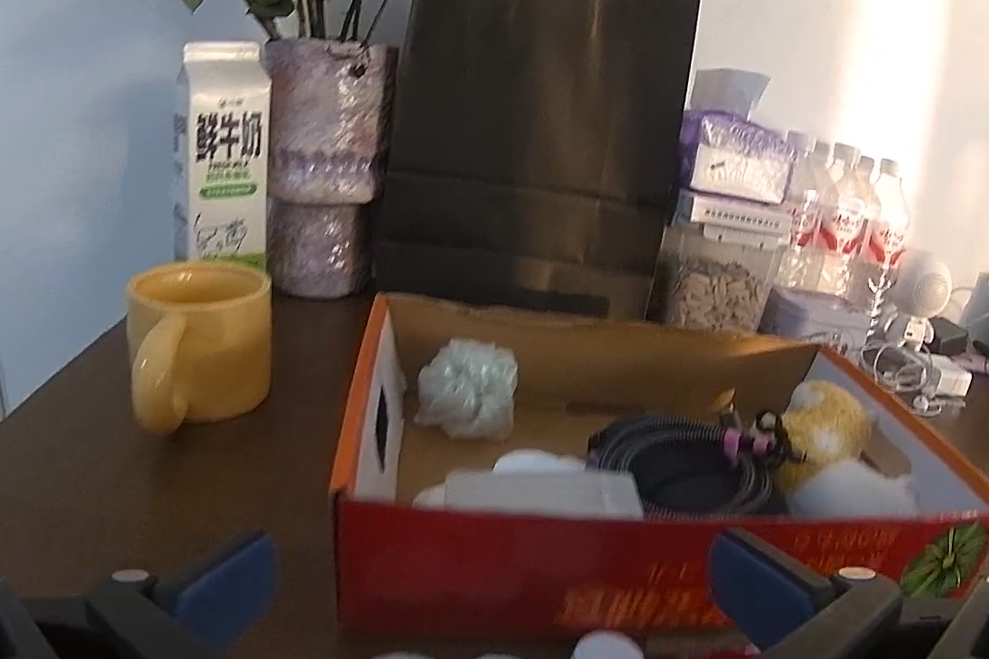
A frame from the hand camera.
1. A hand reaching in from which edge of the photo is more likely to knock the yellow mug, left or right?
Left.
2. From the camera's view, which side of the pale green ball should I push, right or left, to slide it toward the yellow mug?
Right.
